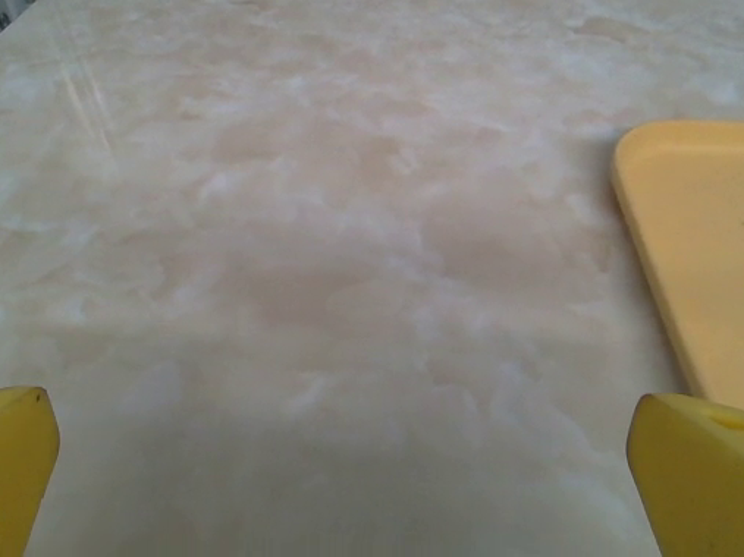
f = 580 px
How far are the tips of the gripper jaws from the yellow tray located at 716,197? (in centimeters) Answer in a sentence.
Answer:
The yellow tray located at 716,197 is located 21.0 centimetres from the end effector's fingertips.
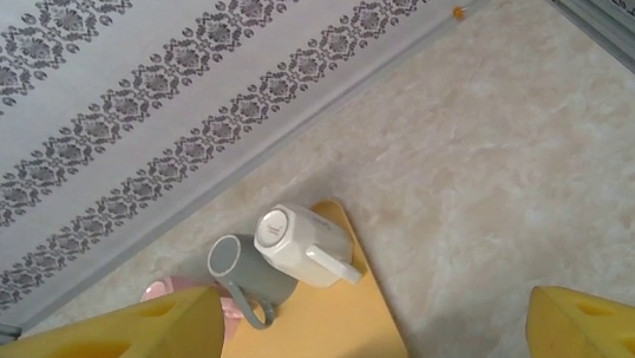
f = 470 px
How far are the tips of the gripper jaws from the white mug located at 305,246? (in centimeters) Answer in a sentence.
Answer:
The white mug located at 305,246 is located 44.7 centimetres from the end effector's fingertips.
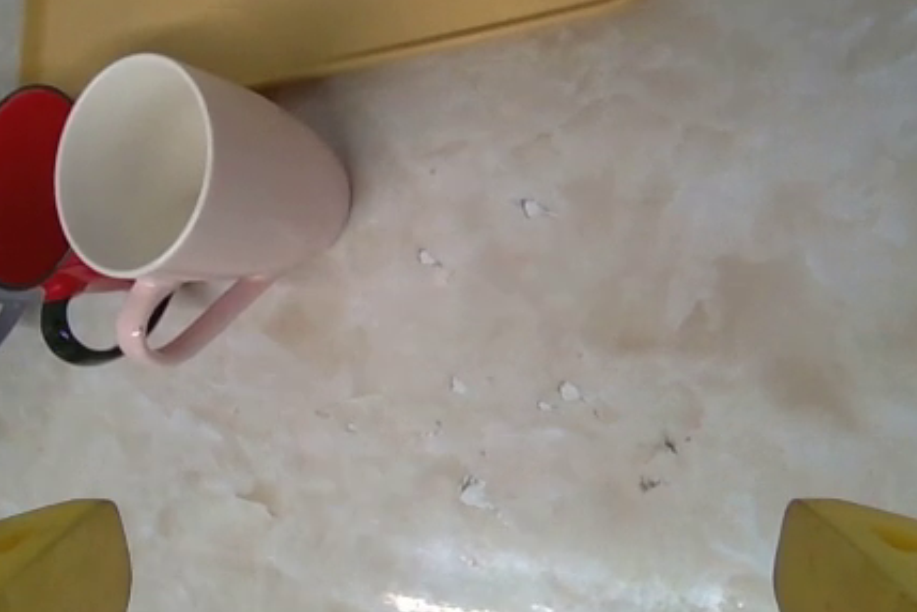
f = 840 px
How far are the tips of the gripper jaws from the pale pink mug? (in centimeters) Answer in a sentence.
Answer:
The pale pink mug is located 22.0 centimetres from the end effector's fingertips.
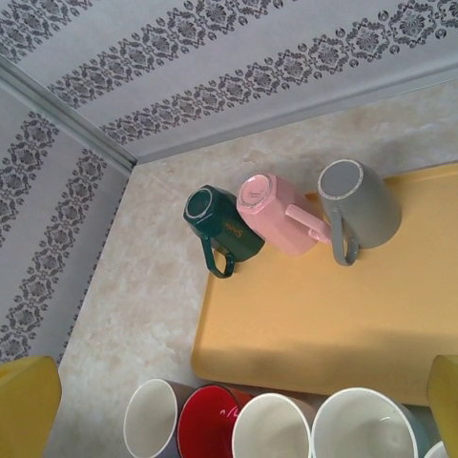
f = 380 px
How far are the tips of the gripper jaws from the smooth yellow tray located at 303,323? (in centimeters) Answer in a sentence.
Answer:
The smooth yellow tray is located 39.2 centimetres from the end effector's fingertips.
